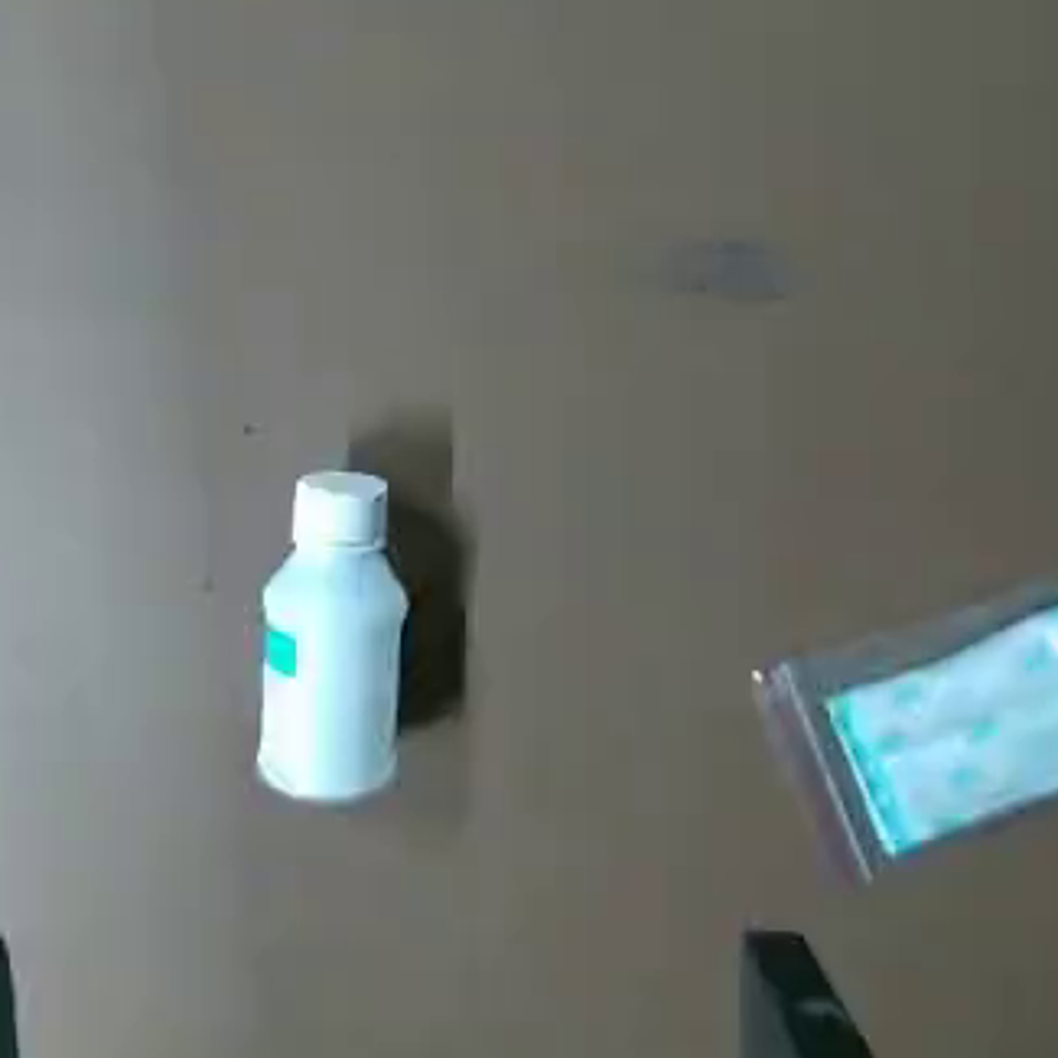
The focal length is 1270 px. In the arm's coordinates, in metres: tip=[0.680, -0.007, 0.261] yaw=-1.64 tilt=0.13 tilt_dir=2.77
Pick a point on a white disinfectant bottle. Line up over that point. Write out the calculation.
White disinfectant bottle: pixel (333, 600)
Going straight down, the gripper lands at: (464, 487)
Offset right in the picture ~ -0.037 m
Offset up in the picture ~ -0.026 m
Picture right, in the arm's axes = (cos(yaw), sin(yaw)) = (cos(-1.64), sin(-1.64)) = (-0.069, -0.998)
Picture up, in the arm's axes = (-sin(yaw), cos(yaw)) = (0.998, -0.069)
Move = offset right * picture right + offset up * picture up = -0.037 * (-0.069, -0.998) + (-0.026) * (0.998, -0.069) = (-0.023, 0.039) m
New position = tip + move = (0.680, -0.007) + (-0.023, 0.039) = (0.657, 0.032) m
Length of the move = sqrt((-0.023)**2 + 0.039**2) = 0.045 m
Lined up before moving (within 0.02 m)? 0.045 >= 0.02, so no
